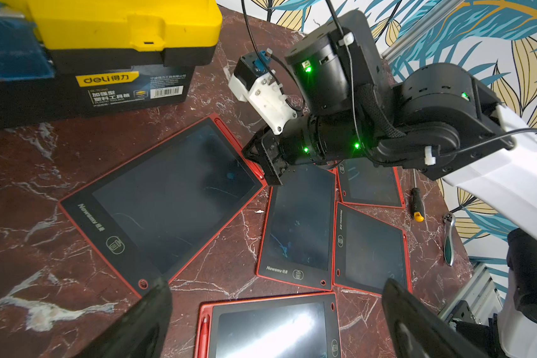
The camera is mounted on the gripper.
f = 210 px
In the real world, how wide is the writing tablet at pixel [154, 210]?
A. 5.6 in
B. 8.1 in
A.
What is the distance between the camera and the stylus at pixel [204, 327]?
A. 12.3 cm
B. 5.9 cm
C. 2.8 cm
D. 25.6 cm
D.
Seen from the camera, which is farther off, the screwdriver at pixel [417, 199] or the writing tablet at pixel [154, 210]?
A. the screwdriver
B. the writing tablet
A.
